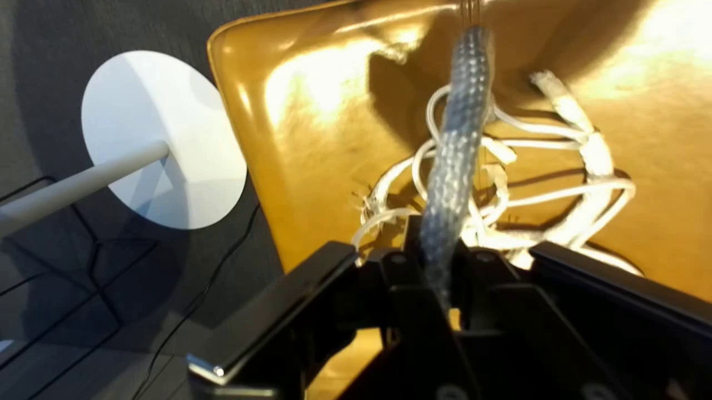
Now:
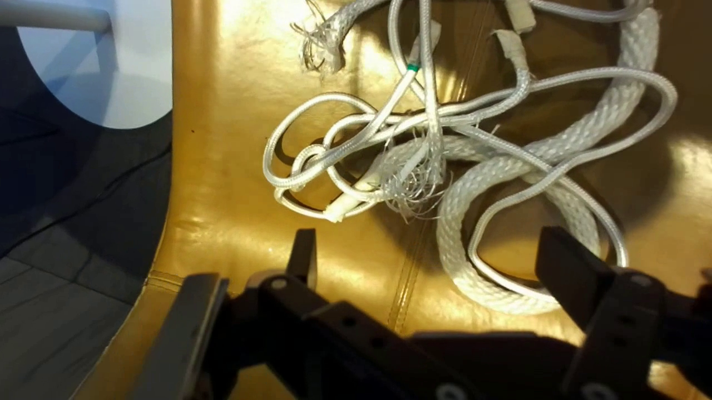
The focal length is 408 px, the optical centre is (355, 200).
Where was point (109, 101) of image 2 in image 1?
[188, 207]
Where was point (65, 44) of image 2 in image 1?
[139, 176]
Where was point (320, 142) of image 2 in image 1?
hidden
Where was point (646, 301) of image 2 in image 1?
on the gripper
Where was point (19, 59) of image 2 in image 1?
[110, 199]
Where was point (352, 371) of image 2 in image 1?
on the gripper
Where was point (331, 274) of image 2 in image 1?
hidden
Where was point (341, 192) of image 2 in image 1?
hidden
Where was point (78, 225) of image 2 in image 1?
[197, 313]
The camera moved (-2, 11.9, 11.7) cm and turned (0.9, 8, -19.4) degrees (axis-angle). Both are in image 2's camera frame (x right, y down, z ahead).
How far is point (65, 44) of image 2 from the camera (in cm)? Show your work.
In image 1: (139, 176)
Lens distortion: small
Corrected for the turn = (139, 176) rotated by (-0.9, -8, 19.4) degrees = (83, 94)
Disparity in y = 94 − 44 = 50 px
Pixels from centre = 94 − 200 = -106 px
Depth = (focal length × move down − pixels from centre × move ahead) ÷ disparity = (408 × 11.9 − (-106) × 11.7) ÷ 50 = (4855.2 − (-1240.2)) ÷ 50 = 6095.4 ÷ 50 = 121.9 cm
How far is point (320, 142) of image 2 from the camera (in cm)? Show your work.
In image 1: hidden, so can't triangulate
Depth ≈ 30.5 cm
